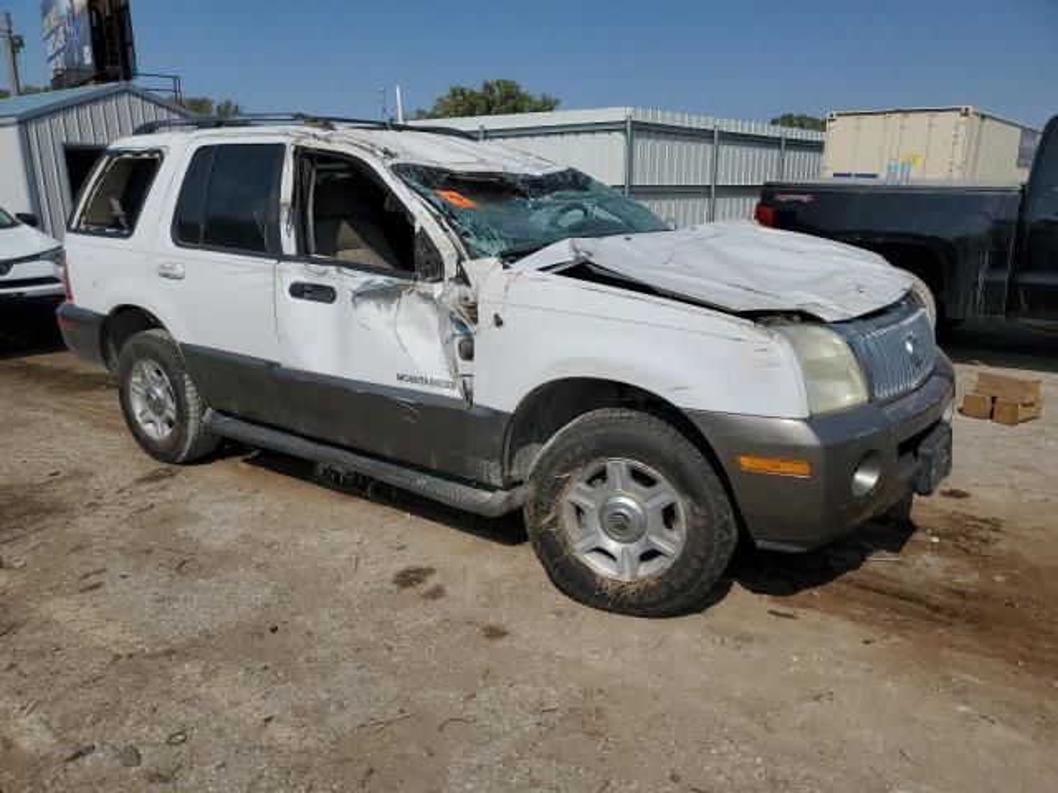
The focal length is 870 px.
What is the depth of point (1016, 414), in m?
5.97
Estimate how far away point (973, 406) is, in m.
6.11
